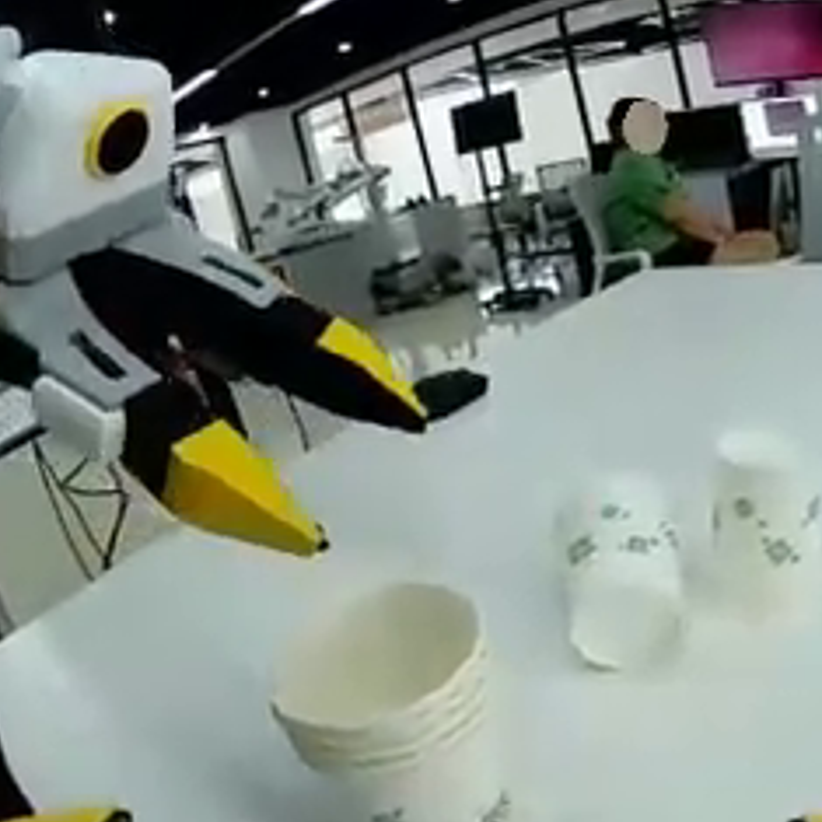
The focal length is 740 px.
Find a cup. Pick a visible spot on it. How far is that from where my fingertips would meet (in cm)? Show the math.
Where the fingertips would meet: pixel (513, 766), depth ≈ 12.8 cm
Cup: pixel (613, 533), depth ≈ 34.8 cm
Ahead = object depth - fingertip depth = 34.8 - 12.8 = 22.0 cm
Right of the fingertips ≈ 6.6 cm
Down from the fingertips ≈ -2.3 cm
Total distance = √(ahead² + right² + down²) = √(22.0² + 6.6² + (-2.3)²) = 23.1 cm
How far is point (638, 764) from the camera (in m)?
0.29
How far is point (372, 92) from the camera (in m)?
4.98
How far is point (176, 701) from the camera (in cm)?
40.5
